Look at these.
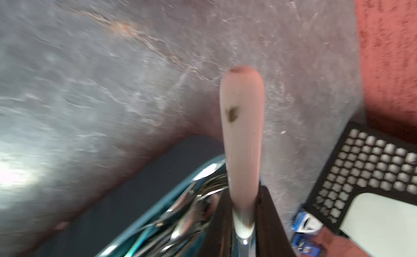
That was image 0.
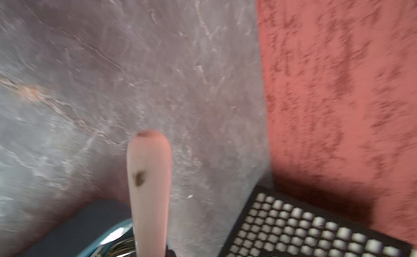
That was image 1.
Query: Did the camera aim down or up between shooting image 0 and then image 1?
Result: Up.
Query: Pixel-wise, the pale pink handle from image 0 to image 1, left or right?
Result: Left.
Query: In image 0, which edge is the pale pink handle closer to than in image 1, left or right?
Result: Right.
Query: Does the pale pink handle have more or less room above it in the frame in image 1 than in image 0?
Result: More.
